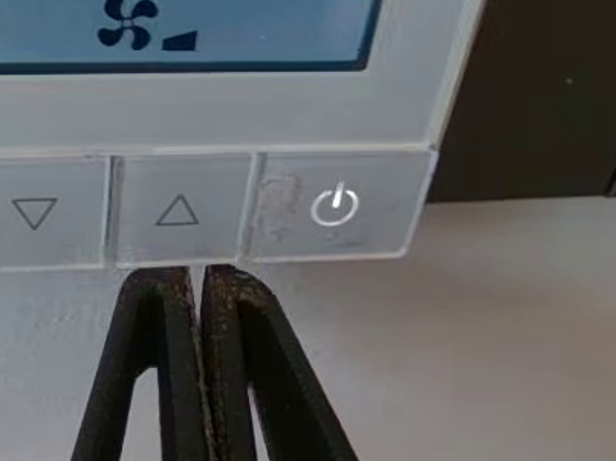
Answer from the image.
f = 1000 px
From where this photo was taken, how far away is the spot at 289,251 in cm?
about 11.9 cm
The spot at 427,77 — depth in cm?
about 11.2 cm
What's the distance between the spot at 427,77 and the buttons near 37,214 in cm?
about 4.4 cm
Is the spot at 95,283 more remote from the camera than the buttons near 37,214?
yes
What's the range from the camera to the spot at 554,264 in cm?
about 15.8 cm
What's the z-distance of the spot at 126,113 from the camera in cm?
about 10.3 cm
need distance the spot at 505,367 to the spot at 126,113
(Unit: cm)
about 9.0 cm
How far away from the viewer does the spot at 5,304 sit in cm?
about 13.3 cm
